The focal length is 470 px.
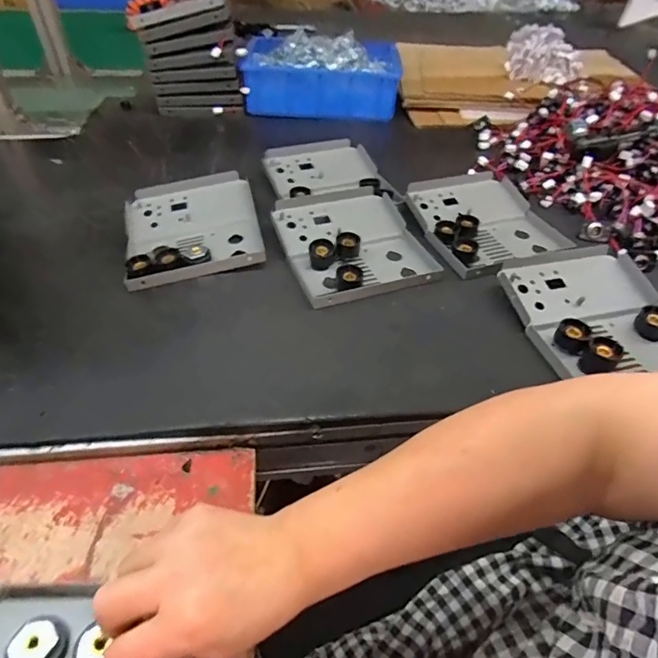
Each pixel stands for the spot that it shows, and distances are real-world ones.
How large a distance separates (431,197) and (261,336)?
0.320 metres

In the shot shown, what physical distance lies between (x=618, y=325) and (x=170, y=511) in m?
0.467

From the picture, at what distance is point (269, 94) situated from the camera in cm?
88.4

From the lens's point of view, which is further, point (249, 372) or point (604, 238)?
point (604, 238)

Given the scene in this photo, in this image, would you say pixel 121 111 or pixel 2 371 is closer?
pixel 2 371

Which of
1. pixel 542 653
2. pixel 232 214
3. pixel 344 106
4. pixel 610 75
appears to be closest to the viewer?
pixel 542 653

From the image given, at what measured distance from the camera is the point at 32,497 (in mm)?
360

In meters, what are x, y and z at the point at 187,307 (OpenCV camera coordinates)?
(-0.149, -0.022, 0.496)

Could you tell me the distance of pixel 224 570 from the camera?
24.3 cm

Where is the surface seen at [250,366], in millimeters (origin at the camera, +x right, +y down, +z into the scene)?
(-77, 37, 461)

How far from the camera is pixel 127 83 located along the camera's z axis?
1.057m

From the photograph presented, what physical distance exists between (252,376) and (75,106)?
0.957m

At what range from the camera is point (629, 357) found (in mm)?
467

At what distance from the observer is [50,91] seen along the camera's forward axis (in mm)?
1084

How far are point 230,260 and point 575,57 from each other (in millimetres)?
865

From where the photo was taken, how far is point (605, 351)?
17.19 inches

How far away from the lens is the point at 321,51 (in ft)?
2.931

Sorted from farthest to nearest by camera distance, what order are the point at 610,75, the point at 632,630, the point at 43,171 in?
the point at 610,75
the point at 43,171
the point at 632,630

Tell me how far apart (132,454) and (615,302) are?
0.501 metres

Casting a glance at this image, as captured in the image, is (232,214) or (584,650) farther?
(232,214)

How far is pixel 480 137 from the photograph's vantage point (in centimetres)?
83.0

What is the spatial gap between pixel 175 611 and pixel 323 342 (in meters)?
0.275

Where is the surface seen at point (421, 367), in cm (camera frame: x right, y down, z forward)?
(8.7, 3.6, 44.4)
